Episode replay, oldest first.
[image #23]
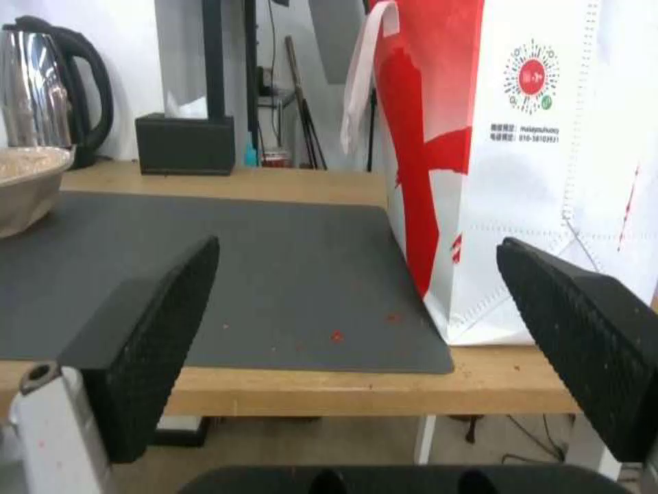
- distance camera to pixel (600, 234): 29.6 centimetres
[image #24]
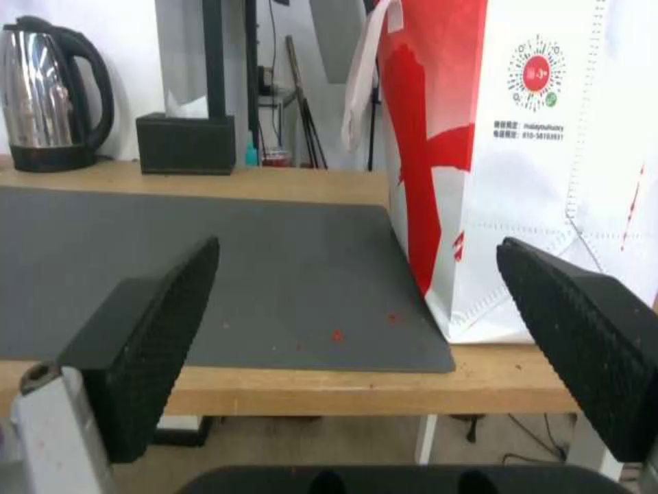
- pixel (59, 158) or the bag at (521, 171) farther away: pixel (59, 158)
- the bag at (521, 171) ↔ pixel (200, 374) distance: 30.2 centimetres
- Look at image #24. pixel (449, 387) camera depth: 28.1 centimetres
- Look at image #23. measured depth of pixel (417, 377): 29.2 centimetres
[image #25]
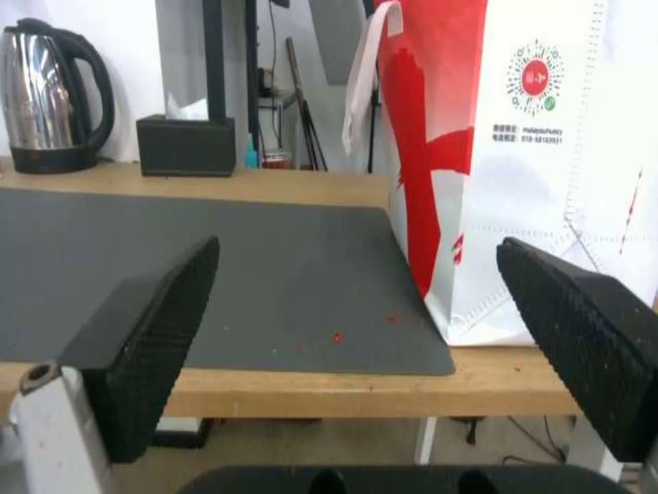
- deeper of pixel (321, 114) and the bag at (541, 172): pixel (321, 114)
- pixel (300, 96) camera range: 275.1 centimetres
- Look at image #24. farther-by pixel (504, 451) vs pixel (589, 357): 115.0 centimetres
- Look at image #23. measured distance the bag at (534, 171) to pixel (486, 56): 8.5 centimetres
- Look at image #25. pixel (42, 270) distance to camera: 39.7 centimetres
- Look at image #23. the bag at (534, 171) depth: 28.6 centimetres
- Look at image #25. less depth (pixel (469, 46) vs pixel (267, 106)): pixel (469, 46)
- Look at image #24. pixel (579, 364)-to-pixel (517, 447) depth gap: 116.5 centimetres
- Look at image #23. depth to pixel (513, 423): 133.3 centimetres
